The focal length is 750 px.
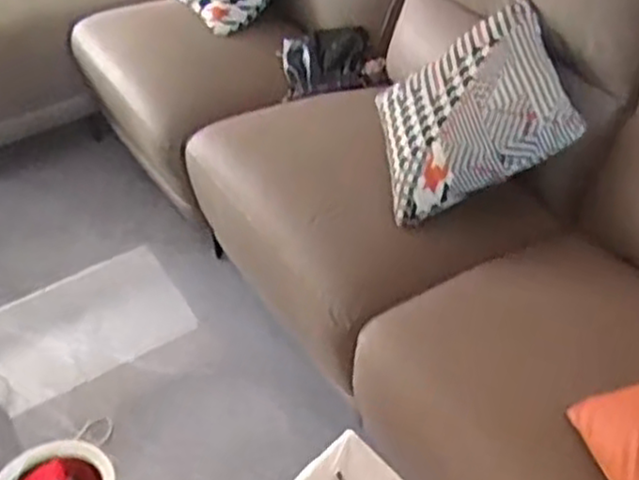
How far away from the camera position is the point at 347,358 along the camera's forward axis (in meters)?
1.455

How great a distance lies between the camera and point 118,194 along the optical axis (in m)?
2.222

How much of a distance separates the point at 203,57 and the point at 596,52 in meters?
0.951

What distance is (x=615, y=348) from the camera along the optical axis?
3.880 feet

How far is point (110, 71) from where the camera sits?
1901 millimetres

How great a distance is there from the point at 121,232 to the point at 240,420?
714 millimetres

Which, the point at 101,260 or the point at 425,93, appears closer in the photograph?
the point at 425,93

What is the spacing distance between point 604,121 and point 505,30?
23.5 cm

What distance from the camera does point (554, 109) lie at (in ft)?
4.047

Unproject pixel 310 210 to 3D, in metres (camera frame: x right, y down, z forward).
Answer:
(-0.014, -0.053, 1.411)

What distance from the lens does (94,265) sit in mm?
2138

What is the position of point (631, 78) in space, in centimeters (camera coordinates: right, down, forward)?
(57.3, -29.4, 135.3)

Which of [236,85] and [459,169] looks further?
[236,85]

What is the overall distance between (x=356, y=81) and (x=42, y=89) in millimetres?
939

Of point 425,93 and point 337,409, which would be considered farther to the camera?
point 337,409

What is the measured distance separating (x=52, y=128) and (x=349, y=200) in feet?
3.815

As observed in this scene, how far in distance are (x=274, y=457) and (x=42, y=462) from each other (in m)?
0.580

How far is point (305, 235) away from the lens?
4.649ft

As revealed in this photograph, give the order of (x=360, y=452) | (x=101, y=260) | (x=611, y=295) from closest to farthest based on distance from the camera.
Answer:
(x=360, y=452), (x=611, y=295), (x=101, y=260)

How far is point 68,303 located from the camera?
6.951 ft

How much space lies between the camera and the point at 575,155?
1.303m

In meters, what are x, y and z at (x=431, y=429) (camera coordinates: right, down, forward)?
(0.194, 0.326, 1.253)

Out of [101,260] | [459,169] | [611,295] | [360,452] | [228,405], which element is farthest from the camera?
[101,260]
